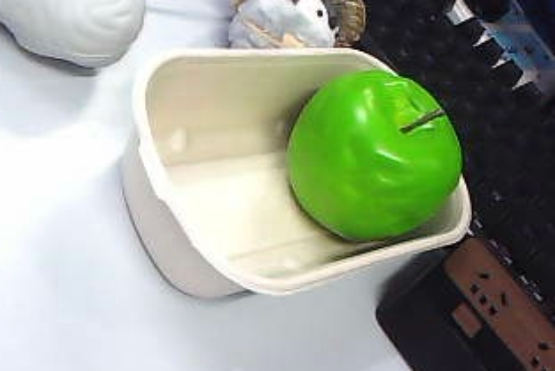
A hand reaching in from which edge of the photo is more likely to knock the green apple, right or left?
right
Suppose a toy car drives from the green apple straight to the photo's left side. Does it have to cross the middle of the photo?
yes
